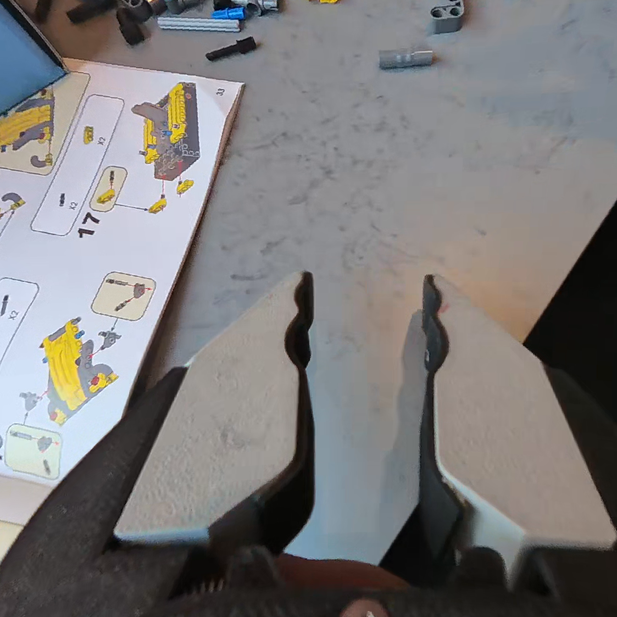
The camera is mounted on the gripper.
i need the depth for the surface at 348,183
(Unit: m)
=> About 0.190m.
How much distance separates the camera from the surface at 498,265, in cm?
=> About 16.8cm.
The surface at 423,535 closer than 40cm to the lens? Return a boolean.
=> True
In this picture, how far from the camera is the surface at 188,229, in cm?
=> About 19.5cm.
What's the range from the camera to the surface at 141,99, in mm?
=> About 219mm.
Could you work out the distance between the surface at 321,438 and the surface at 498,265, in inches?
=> About 3.8in.
